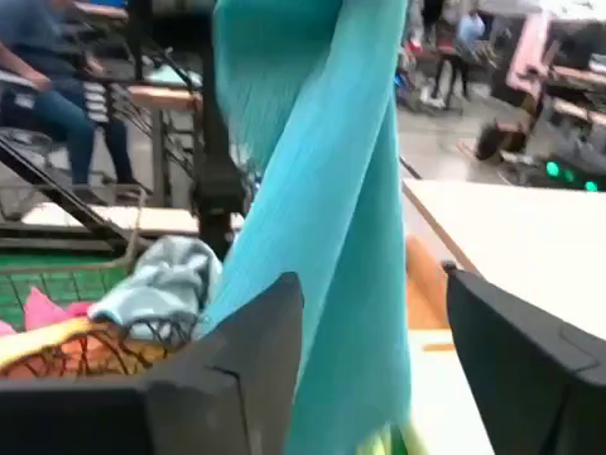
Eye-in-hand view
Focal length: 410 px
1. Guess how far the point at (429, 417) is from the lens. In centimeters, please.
About 39.2 centimeters
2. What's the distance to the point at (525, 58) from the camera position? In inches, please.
About 174.4 inches
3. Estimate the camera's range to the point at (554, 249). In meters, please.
About 0.848 meters
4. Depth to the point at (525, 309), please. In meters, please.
About 0.077 meters
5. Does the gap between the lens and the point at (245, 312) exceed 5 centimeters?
Yes
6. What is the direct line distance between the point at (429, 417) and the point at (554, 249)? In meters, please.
About 0.639 meters
